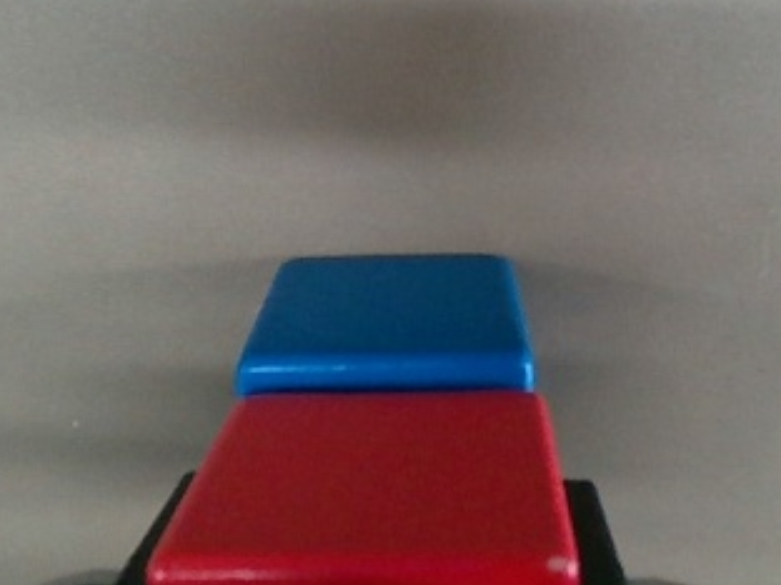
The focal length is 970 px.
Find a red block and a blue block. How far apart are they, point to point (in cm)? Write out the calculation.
Red block: pixel (366, 578), depth ≈ 11.4 cm
Blue block: pixel (344, 321), depth ≈ 17.2 cm
Difference across the image ≈ 2.4 cm
Depth difference = 17.2 − 11.4 = 5.8 cm
Total distance = √(difference across the image² + depth difference²) = √(2.4² + 5.8²) = 6.3 cm
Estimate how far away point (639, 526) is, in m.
0.22
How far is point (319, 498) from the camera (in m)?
0.13
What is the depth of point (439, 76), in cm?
19.4
